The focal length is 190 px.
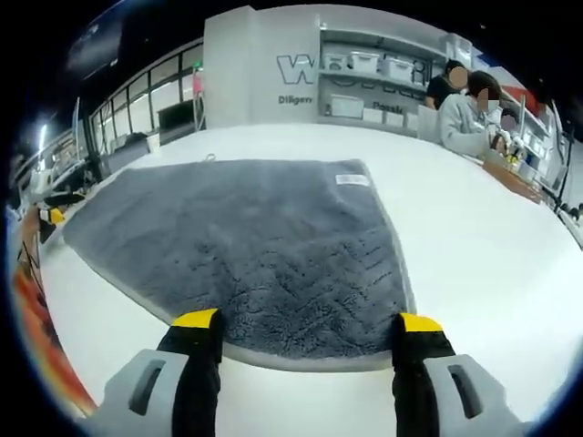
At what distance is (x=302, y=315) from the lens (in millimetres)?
119

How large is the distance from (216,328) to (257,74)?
295.8 centimetres

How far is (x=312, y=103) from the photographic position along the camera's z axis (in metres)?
2.258

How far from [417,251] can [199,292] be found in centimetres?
20.0

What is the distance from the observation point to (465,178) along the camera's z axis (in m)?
0.385

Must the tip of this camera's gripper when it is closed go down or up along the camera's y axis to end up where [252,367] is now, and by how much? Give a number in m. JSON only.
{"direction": "down", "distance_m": 0.028}

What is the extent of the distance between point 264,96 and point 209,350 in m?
2.907

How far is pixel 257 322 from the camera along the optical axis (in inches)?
4.48

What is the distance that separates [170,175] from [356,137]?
61.4 cm

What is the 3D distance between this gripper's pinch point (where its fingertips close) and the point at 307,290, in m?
0.013

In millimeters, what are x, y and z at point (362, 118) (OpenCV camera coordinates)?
(714, -1278, 1951)

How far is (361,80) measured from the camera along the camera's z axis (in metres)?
1.919

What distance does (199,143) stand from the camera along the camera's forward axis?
635 millimetres

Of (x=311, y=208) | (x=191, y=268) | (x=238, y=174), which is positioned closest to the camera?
(x=191, y=268)

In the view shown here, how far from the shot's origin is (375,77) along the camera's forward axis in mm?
1465

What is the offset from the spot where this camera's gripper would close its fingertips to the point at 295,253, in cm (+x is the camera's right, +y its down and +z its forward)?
(-1.6, -3.2, 3.6)

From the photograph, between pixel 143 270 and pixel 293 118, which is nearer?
pixel 143 270

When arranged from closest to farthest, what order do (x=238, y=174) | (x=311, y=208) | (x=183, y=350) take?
(x=183, y=350) → (x=311, y=208) → (x=238, y=174)

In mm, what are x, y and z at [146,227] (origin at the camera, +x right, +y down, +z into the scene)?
(-205, 1, 194)

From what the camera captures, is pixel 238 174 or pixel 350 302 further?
pixel 238 174

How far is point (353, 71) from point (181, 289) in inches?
88.27

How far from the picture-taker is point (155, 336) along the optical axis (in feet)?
0.306

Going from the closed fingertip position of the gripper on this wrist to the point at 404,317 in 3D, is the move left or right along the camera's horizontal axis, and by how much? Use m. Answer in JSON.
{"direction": "right", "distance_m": 0.049}

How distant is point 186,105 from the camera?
7.568 ft

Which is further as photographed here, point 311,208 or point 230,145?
point 230,145

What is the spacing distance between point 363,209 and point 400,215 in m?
0.051

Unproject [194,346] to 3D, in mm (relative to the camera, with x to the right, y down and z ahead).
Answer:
(-48, 54, 65)
